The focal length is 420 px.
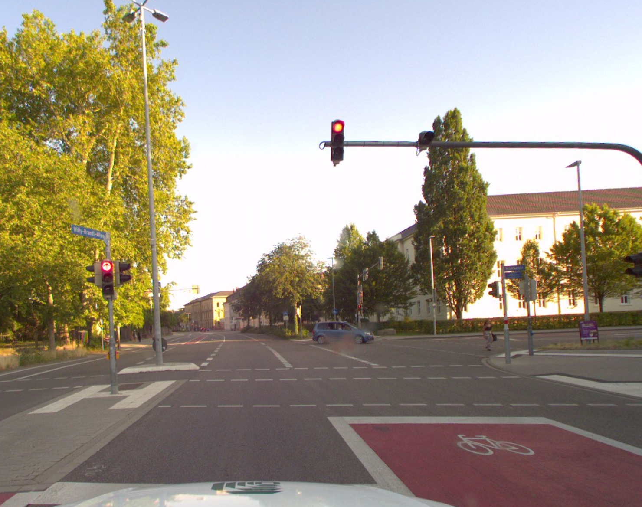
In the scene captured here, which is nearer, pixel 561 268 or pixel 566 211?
pixel 561 268

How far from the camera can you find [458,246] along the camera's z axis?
4602 centimetres

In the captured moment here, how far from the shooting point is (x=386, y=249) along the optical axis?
4823 cm

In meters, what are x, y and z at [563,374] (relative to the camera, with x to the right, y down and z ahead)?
(6.52, 3.39, 12.74)

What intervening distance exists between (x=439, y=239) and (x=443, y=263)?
10.0 ft

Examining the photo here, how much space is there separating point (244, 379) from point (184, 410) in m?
4.56

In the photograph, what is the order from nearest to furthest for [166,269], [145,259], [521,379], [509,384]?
[509,384], [521,379], [166,269], [145,259]

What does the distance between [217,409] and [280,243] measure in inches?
1797

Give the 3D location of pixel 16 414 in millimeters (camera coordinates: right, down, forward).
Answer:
(-6003, 3072, 6999)

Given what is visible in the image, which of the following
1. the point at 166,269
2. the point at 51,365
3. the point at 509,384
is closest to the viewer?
the point at 509,384

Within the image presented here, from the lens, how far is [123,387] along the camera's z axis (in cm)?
1019

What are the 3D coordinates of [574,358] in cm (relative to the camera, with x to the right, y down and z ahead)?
(905, 392, 1710)

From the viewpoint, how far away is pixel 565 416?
7412mm

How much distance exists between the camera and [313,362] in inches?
668

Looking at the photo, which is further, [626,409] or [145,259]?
[145,259]

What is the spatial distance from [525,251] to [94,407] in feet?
152

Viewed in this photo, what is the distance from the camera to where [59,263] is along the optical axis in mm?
25111

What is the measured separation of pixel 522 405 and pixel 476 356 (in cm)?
1185

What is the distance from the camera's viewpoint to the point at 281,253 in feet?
145

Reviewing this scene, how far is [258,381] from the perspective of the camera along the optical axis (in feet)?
36.4

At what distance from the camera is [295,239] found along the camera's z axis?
145 ft

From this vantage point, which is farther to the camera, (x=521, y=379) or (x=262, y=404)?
(x=521, y=379)

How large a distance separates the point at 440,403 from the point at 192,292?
1387 inches
